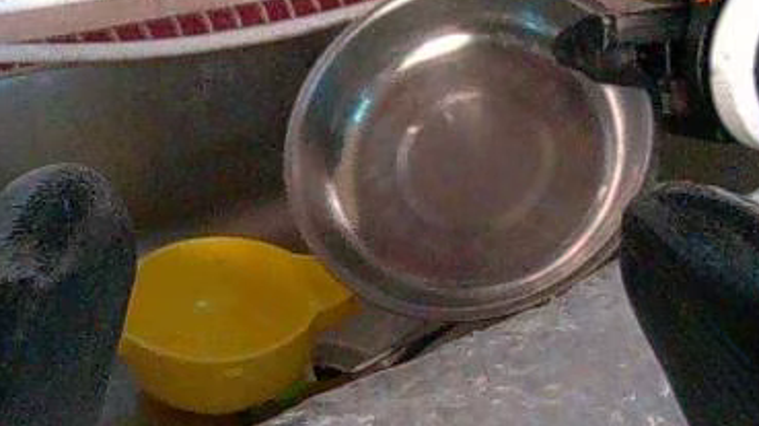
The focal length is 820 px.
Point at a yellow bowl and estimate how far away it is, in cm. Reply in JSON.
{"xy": [227, 311], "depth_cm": 41.2}
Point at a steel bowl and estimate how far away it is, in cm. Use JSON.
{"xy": [463, 173], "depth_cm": 38.9}
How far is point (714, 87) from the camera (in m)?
0.262
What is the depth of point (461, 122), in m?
0.392
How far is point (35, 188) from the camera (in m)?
0.091
